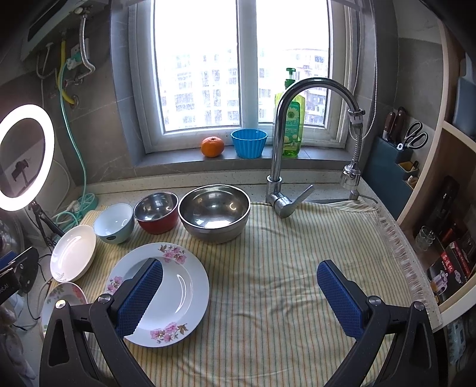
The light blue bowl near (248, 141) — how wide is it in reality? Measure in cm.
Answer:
9.5
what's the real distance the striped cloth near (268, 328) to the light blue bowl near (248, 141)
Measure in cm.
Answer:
45.9
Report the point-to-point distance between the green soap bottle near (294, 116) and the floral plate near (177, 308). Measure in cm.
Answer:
55.0
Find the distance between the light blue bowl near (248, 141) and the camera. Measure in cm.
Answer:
50.3
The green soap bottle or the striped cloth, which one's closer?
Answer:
striped cloth
